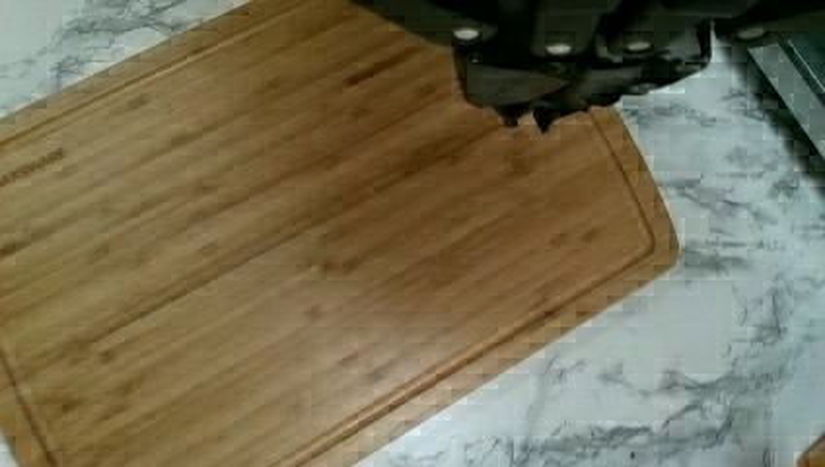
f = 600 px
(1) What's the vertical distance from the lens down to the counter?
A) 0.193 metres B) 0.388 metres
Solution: B
